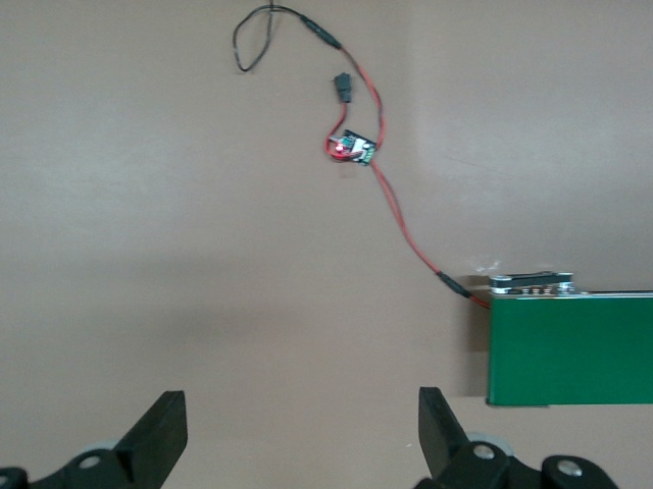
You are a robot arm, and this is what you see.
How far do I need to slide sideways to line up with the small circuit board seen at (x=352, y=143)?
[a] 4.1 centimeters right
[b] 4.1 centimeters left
[a]
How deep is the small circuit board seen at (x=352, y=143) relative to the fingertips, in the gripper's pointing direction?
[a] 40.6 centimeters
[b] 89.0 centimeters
[a]
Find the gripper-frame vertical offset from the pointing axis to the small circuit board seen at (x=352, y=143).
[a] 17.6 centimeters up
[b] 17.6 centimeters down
[a]
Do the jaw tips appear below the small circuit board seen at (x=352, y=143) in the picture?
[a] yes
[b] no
[a]
